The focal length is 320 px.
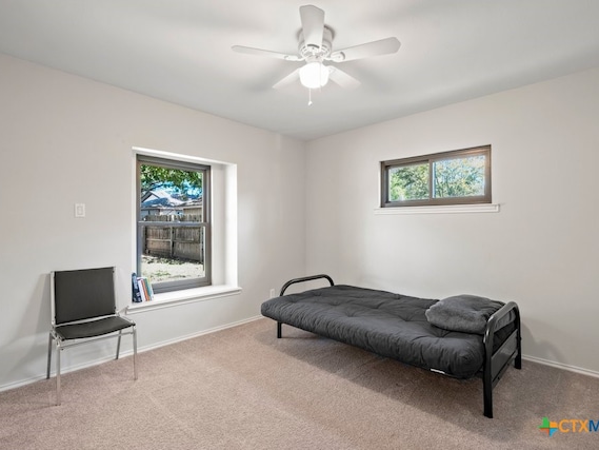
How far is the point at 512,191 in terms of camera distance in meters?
2.91

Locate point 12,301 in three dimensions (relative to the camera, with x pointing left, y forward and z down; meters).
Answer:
(2.11, 2.36, 0.56)

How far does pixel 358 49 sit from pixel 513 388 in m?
2.53

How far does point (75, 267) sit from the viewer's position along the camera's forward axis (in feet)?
8.68

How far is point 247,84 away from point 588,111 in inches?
108

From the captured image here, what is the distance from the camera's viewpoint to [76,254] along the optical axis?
2.65 metres

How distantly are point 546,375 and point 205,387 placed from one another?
2.60 meters

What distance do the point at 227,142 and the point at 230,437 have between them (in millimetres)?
2916

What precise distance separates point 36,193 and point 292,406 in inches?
96.3

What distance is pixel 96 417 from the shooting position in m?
1.99

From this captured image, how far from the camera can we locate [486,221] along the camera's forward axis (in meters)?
3.04

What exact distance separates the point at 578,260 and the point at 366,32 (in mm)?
2398

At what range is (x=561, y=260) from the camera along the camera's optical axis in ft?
8.75

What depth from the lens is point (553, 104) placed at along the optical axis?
271 centimetres

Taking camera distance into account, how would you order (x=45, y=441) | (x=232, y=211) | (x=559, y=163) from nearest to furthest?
(x=45, y=441) < (x=559, y=163) < (x=232, y=211)

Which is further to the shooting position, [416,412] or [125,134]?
[125,134]

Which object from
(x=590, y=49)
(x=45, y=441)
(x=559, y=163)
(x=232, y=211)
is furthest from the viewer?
(x=232, y=211)

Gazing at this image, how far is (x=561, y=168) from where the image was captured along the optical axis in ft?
8.75

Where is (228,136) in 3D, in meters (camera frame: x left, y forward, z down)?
(0.82, 3.76, -1.03)

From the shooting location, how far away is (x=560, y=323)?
2675 millimetres

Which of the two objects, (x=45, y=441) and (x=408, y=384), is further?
(x=408, y=384)

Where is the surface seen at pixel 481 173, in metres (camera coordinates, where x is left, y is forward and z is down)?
(-1.77, 3.18, -0.50)
